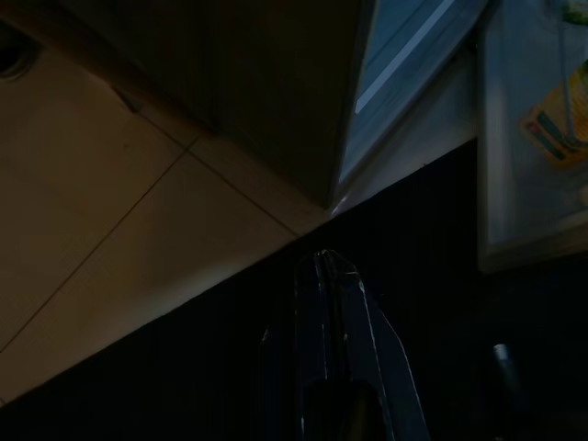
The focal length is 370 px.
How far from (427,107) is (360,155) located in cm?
23.2

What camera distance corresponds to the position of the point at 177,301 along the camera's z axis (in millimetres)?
707

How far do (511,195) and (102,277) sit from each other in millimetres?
752

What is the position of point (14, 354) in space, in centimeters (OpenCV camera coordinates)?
(-53.5, 25.6, 70.1)

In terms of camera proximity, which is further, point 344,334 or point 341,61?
point 341,61

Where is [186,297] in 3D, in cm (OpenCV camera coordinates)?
(-20.7, 14.7, 70.9)

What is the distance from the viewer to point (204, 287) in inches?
27.97

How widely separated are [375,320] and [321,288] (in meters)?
0.013

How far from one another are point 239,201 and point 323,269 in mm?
674

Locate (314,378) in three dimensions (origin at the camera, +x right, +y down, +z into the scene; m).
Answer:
(0.004, 0.028, 0.065)

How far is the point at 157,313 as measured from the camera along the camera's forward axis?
70.4 cm

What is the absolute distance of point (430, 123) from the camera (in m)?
0.764

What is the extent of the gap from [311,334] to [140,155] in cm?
81.1

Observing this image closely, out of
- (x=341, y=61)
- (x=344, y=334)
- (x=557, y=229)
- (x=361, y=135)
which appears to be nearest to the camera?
(x=344, y=334)

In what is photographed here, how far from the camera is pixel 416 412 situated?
6.1 cm

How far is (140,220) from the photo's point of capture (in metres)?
0.756

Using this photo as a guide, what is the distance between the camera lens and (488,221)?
606 mm

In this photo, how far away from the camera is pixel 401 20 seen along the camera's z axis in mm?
491

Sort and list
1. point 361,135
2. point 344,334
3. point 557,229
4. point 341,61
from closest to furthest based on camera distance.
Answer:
point 344,334
point 341,61
point 557,229
point 361,135

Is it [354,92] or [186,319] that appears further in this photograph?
[186,319]

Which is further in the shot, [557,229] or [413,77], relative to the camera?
[413,77]

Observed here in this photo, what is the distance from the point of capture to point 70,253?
0.749 meters
